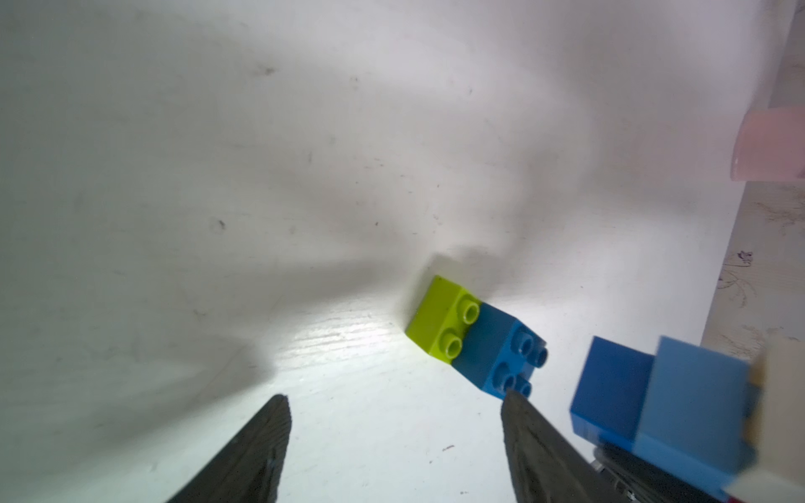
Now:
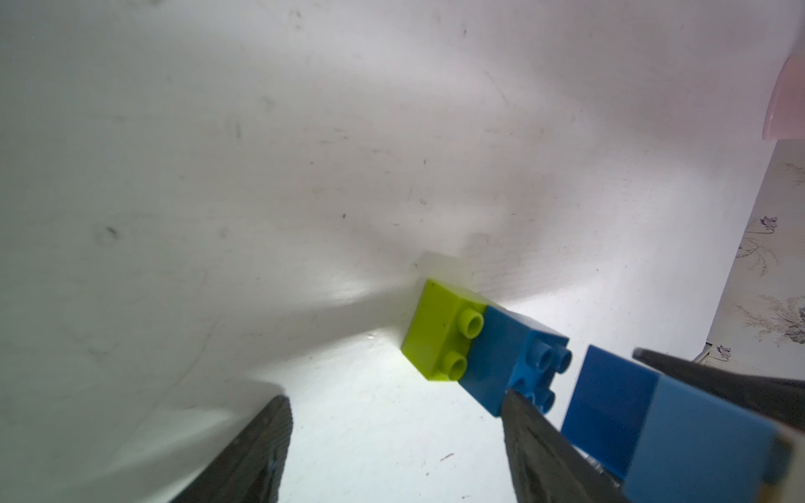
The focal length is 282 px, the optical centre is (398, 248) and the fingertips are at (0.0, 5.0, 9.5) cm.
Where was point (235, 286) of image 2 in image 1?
[295, 272]
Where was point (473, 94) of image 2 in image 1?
[476, 135]
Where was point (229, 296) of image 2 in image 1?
[290, 279]
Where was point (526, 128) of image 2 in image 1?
[518, 163]
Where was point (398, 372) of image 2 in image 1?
[410, 359]
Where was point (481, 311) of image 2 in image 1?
[478, 303]
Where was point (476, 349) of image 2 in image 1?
[470, 336]
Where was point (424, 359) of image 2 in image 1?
[425, 337]
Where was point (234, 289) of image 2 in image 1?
[294, 274]
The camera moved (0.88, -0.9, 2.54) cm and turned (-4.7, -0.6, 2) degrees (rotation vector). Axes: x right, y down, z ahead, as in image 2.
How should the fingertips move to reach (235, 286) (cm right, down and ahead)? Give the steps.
Match in image 1: (295, 272)
Lens distortion: small
With the camera's turn undone = (295, 272) rotated by (4.7, 0.6, -2) degrees = (299, 252)
Disparity in x = 299 − 235 = 64 px
Pixels from centre = 299 − 398 = -99 px
Depth = (focal length × move right − pixels from centre × move ahead) / disparity = (282 × 0.88 − (-99) × 2.54) / 64 = (248.16 − (-251.46)) / 64 = 499.62 / 64 = 7.8 cm
Right of the camera = (x − centre x) × depth / focal length = (235 − 398) × 7.8 / 282 = -4.5 cm
Down from the camera = (y − centre y) × depth / focal length = (286 − 248) × 7.8 / 282 = 1.1 cm
Offset = (right, down, depth) − fingertips = (-4.5, 1.1, 7.8) − (0.0, 5.0, 9.5) = (-4.5, -3.9, -1.7) cm
Is that point where the fingertips would close? no
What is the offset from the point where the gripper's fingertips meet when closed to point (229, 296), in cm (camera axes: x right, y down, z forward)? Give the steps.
Match in image 1: (290, 279)
Lens distortion: small
With the camera's turn undone = (290, 279) rotated by (4.7, 0.6, -2) degrees = (295, 259)
Disparity in x = 295 − 229 = 66 px
Pixels from centre = 295 − 398 = -103 px
Depth = (focal length × move right − pixels from centre × move ahead) / disparity = (282 × 0.88 − (-103) × 2.54) / 66 = (248.16 − (-261.62)) / 66 = 509.78 / 66 = 7.7 cm
Right of the camera = (x − centre x) × depth / focal length = (229 − 398) × 7.7 / 282 = -4.6 cm
Down from the camera = (y − centre y) × depth / focal length = (296 − 248) × 7.7 / 282 = 1.3 cm
Offset = (right, down, depth) − fingertips = (-4.6, 1.3, 7.7) − (0.0, 5.0, 9.5) = (-4.6, -3.7, -1.8) cm
Is that point where the fingertips would close? no
